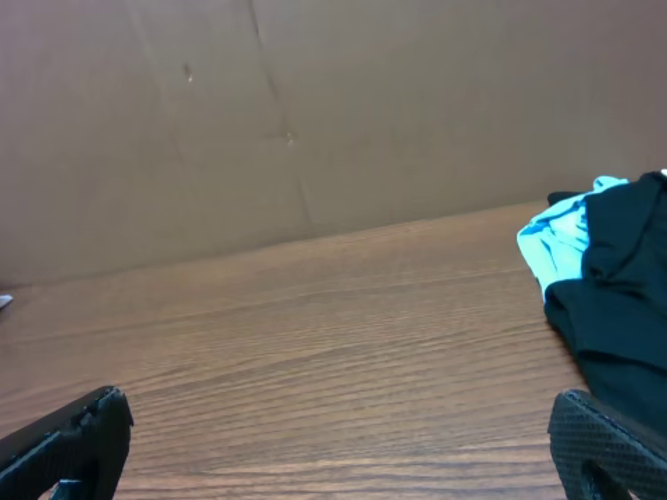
I'm trying to tell which is farther from the camera, the spot at 634,281 or the spot at 95,117.
[A] the spot at 95,117
[B] the spot at 634,281
[A] the spot at 95,117
Compare the spot at 102,20 with the spot at 59,236: which one is closer to the camera?
[A] the spot at 102,20
[B] the spot at 59,236
[A] the spot at 102,20
farther from camera: the spot at 106,315 or the spot at 278,367?
[A] the spot at 278,367
[B] the spot at 106,315
[B] the spot at 106,315
How far away does the spot at 341,53 sit from the point where this was shot?
[A] 550 millimeters
[B] 326 millimeters
[A] 550 millimeters
Not the pixel distance, the real one: how far is the spot at 102,20 from the spot at 106,315?
[A] 206 millimeters
[B] 365 millimeters
[C] 1143 millimeters
[D] 646 millimeters
[B] 365 millimeters
Straight-line distance, the spot at 341,53 to the spot at 634,281?
[A] 403 millimeters
[B] 831 millimeters
[C] 1709 millimeters
[A] 403 millimeters
